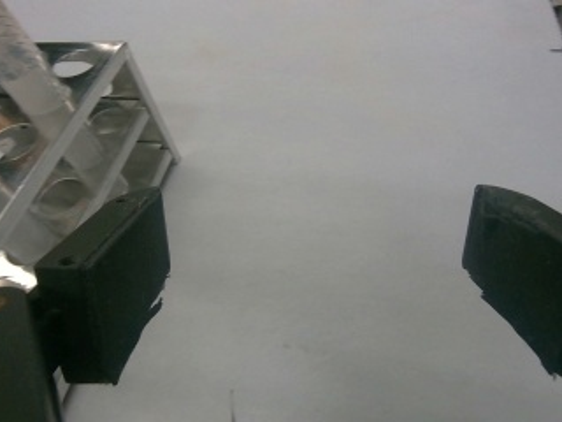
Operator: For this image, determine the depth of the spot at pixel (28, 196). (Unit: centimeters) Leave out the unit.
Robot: 12.8
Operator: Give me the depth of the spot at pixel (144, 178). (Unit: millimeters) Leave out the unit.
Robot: 200
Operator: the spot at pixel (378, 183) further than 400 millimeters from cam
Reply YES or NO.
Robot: NO
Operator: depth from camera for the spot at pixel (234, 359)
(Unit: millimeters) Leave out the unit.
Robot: 156
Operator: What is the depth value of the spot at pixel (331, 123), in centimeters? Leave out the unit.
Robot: 22.8
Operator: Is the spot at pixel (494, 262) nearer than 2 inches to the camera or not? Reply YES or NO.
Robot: NO
